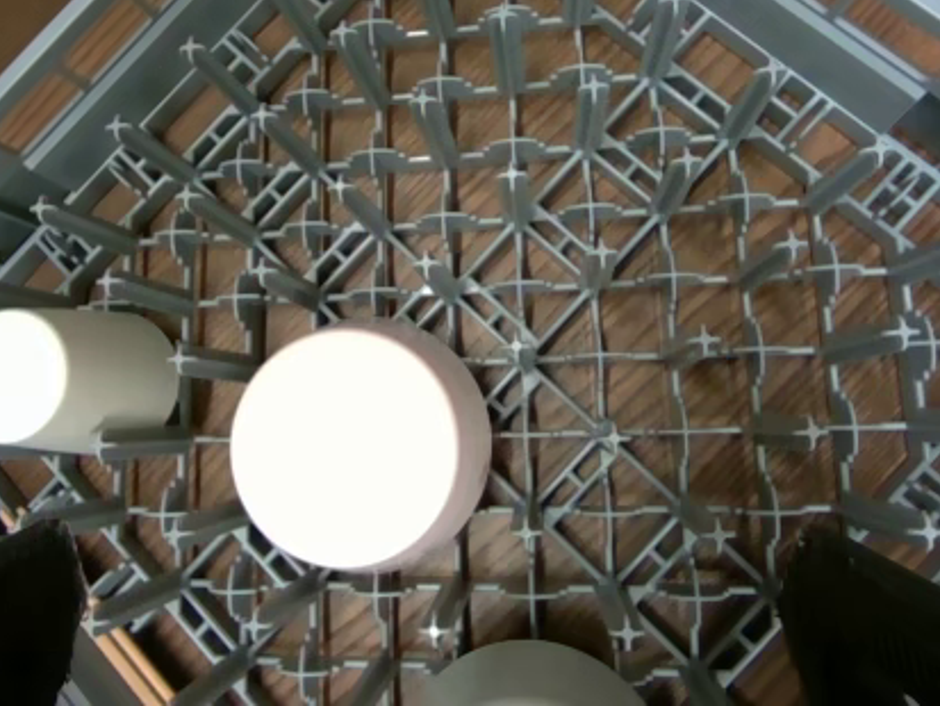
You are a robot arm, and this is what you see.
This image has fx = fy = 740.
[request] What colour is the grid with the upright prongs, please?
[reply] The grid is grey.
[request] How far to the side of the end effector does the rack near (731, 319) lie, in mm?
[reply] Something like 149 mm to the right.
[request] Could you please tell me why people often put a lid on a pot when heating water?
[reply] A lid keeps the heat in, so the water boils sooner.
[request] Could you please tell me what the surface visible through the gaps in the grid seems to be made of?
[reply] Wood, or a wood-look material
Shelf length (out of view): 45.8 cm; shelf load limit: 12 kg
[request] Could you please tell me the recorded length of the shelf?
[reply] 45.8 cm
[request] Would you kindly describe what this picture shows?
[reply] A dish rack-like grid with upright prongs is seen from above, holding a few pale, rounded items, with dark shapes at the lower left and right edges.
